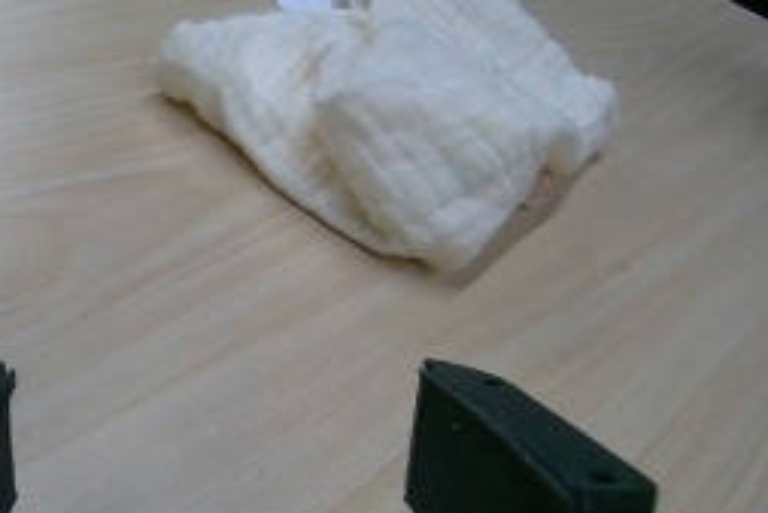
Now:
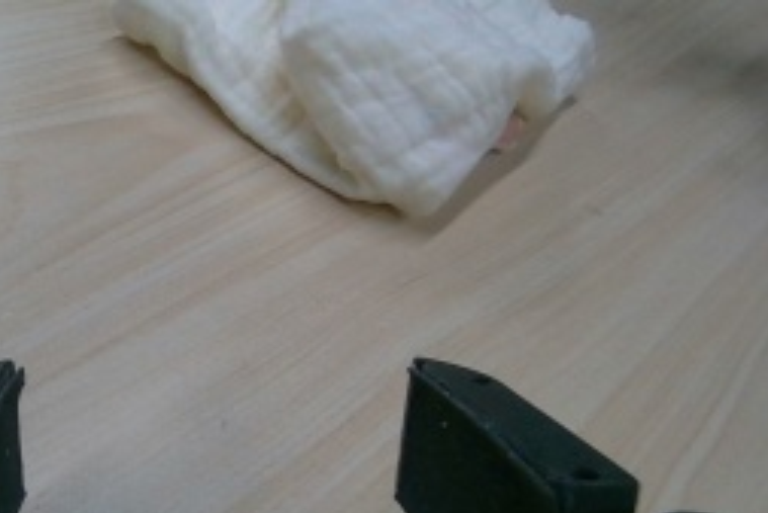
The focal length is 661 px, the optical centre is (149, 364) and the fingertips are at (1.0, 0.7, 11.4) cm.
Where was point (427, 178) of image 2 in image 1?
[456, 235]
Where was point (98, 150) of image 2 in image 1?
[138, 203]
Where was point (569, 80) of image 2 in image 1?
[594, 139]
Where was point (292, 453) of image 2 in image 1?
[324, 504]
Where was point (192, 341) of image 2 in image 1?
[227, 391]
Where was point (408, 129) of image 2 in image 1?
[438, 188]
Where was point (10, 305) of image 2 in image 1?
[53, 353]
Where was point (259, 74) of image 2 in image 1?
[292, 131]
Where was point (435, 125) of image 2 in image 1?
[464, 185]
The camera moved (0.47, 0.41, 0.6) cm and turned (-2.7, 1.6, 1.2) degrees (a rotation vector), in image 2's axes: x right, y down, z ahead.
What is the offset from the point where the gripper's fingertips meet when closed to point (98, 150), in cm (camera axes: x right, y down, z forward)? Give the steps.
Match in image 1: (138, 203)
Lens distortion: small
Without the rotation = (138, 203) rotated by (2.7, -1.6, -1.2) degrees = (116, 170)
Disparity in y = 170 - 150 = 20 px
Pixels from centre = 170 - 364 = -194 px
Depth = (focal length * move down - pixels from centre * move ahead) / disparity = (661 * 0.41 - (-194) * 0.6) / 20 = (271.01 - (-116.4)) / 20 = 387.41 / 20 = 19.4 cm
Right of the camera = (x - centre x) * depth / focal length = (98 - 149) * 19.4 / 661 = -1.5 cm
Down from the camera = (y - centre y) * depth / focal length = (150 - 364) * 19.4 / 661 = -6.3 cm
From the fingertips = (right, down, depth) - fingertips = (-1.5, -6.3, 19.4) - (1.0, 0.7, 11.4) = (-2.5, -7.0, 8.0) cm
Between the fingers? no
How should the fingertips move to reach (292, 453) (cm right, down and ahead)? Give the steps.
Match in image 1: (324, 504)
Lens distortion: small
Without the rotation = (324, 504) rotated by (2.7, -1.6, -1.2) degrees = (305, 467)
Disparity in y = 467 - 453 = 14 px
Pixels from centre = 467 - 364 = 103 px
Depth = (focal length * move down - pixels from centre * move ahead) / disparity = (661 * 0.41 - 103 * 0.6) / 14 = (271.01 - 61.8) / 14 = 209.21 / 14 = 14.9 cm
Right of the camera = (x - centre x) * depth / focal length = (292 - 149) * 14.9 / 661 = 3.2 cm
Down from the camera = (y - centre y) * depth / focal length = (453 - 364) * 14.9 / 661 = 2.0 cm
From the fingertips = (right, down, depth) - fingertips = (3.2, 2.0, 14.9) - (1.0, 0.7, 11.4) = (2.2, 1.3, 3.5) cm
Between the fingers? no
